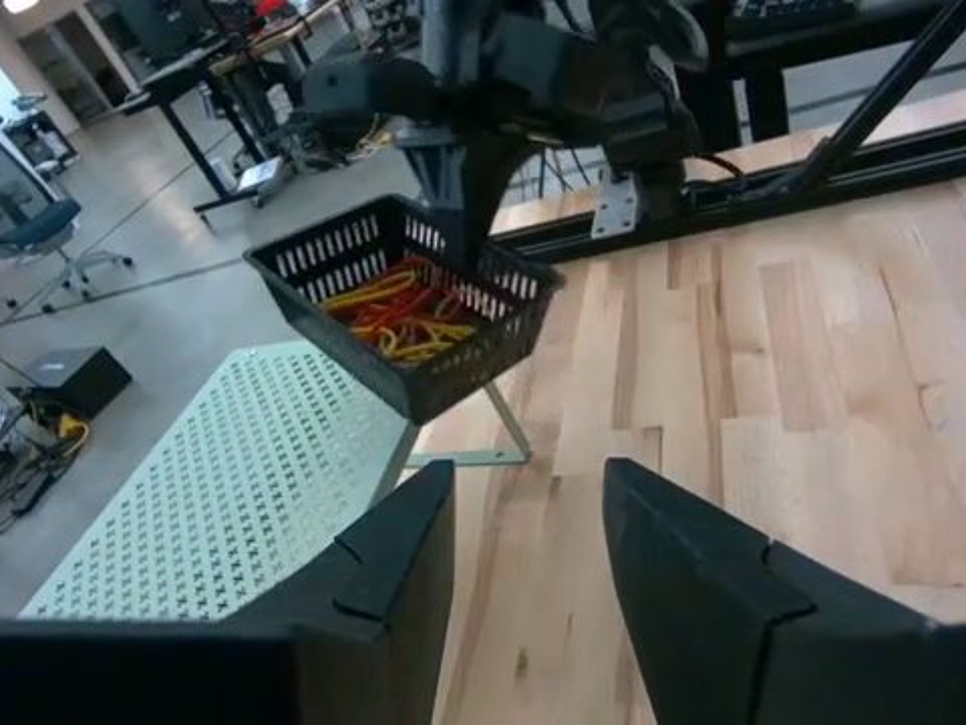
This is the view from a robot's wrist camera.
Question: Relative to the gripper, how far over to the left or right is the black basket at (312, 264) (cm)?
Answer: left by 11.3

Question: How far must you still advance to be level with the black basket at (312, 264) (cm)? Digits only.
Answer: 31.3

